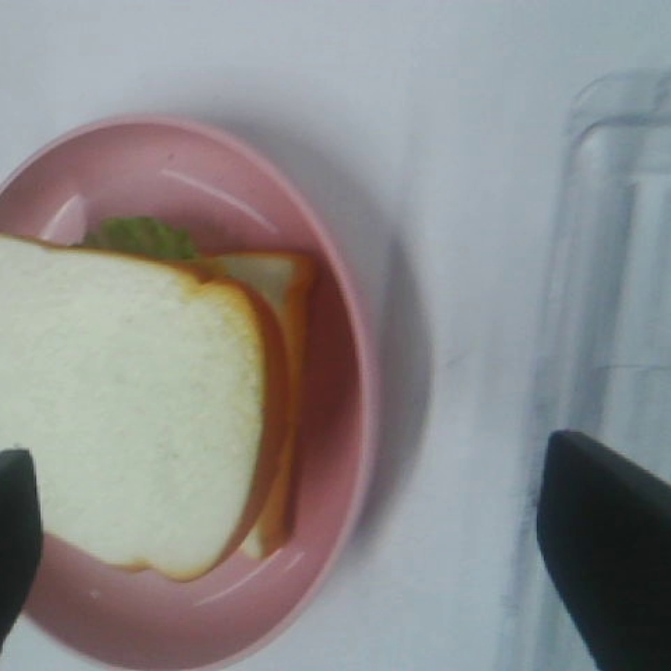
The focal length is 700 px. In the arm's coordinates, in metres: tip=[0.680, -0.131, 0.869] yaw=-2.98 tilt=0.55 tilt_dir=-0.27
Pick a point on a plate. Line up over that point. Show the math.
Plate: at (178, 171)
Where the gripper would land: (465, 353)
Error right in the image ≈ -0.113 m
Error up in the image ≈ 0.063 m
Image right, in the arm's axes = (cos(yaw), sin(yaw)) = (cos(-2.98), sin(-2.98)) = (-0.987, -0.161)
Image up, in the arm's axes = (-sin(yaw), cos(yaw)) = (0.161, -0.987)
Move = error right * image right + error up * image up = -0.113 * (-0.987, -0.161) + 0.063 * (0.161, -0.987) = (0.122, -0.044) m
New position = tip + move = (0.680, -0.131) + (0.122, -0.044) = (0.802, -0.175) m
Length of the move = sqrt(0.122^2 + (-0.044)^2) = 0.130 m
Already lined up (within 0.02 m)? 0.130 >= 0.02, so no
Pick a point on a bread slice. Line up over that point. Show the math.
Bread slice: at (134, 369)
Where the gripper would land: (465, 353)
Error right in the image ≈ -0.098 m
Error up in the image ≈ -0.005 m
Image right, in the arm's axes = (cos(yaw), sin(yaw)) = (cos(-2.98), sin(-2.98)) = (-0.987, -0.161)
Image up, in the arm's axes = (-sin(yaw), cos(yaw)) = (0.161, -0.987)
Move = error right * image right + error up * image up = -0.098 * (-0.987, -0.161) + (-0.005) * (0.161, -0.987) = (0.096, 0.021) m
New position = tip + move = (0.680, -0.131) + (0.096, 0.021) = (0.776, -0.110) m
Length of the move = sqrt(0.096^2 + 0.021^2) = 0.098 m
Already lined up (within 0.02 m)? 0.098 >= 0.02, so no
